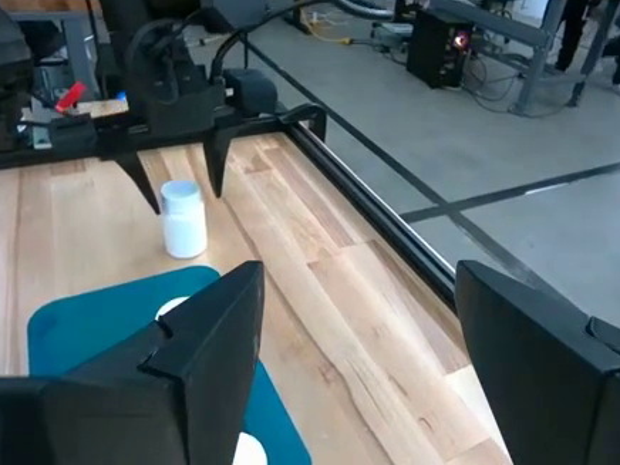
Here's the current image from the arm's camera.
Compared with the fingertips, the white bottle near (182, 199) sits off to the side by 14.2 centimetres left.
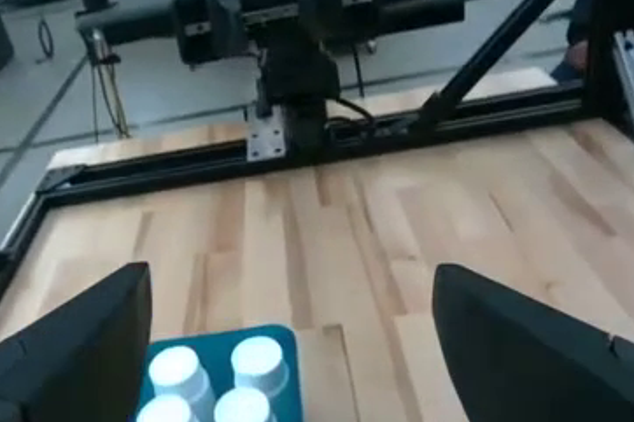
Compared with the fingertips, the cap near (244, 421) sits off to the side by 1.0 centimetres left.
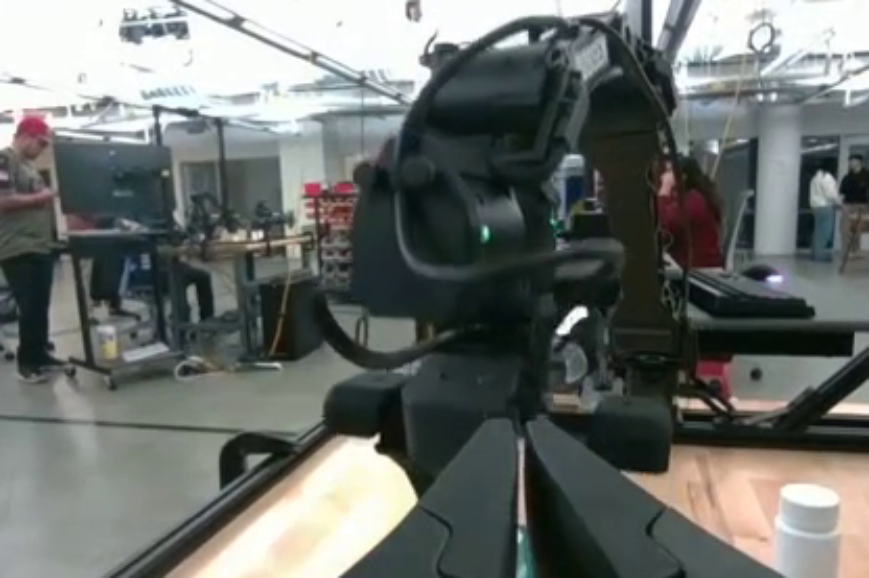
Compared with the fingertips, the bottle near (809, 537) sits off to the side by 21.5 centimetres right.
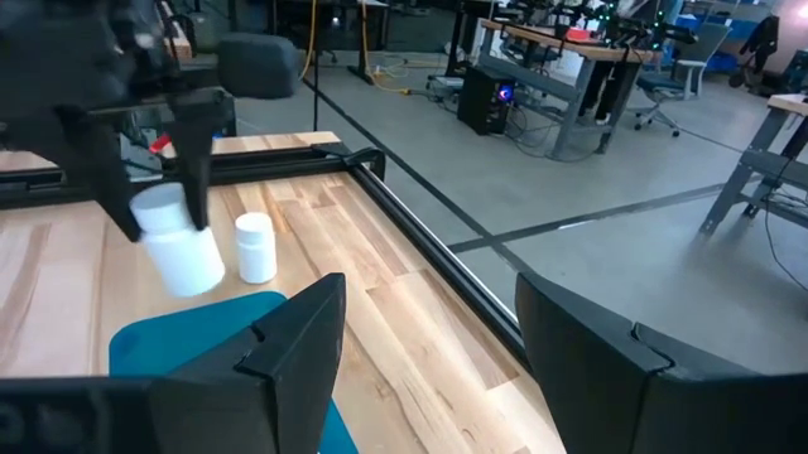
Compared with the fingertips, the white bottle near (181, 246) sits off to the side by 15.1 centimetres left.
